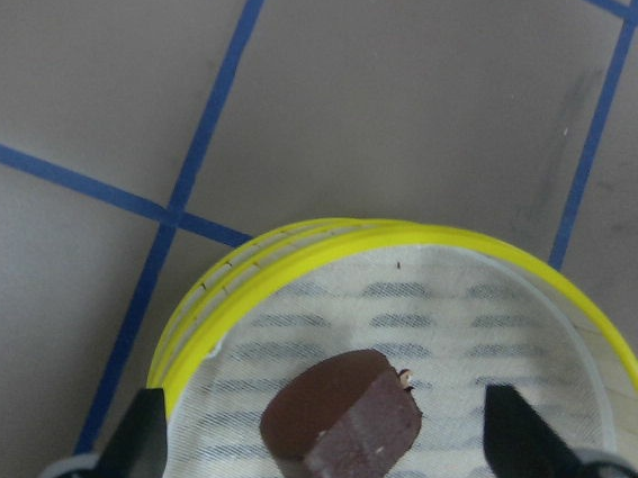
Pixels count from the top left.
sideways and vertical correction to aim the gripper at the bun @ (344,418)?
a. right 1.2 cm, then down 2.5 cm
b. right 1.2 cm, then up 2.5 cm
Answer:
a
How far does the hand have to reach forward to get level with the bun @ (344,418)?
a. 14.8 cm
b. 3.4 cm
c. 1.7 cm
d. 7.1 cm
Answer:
b
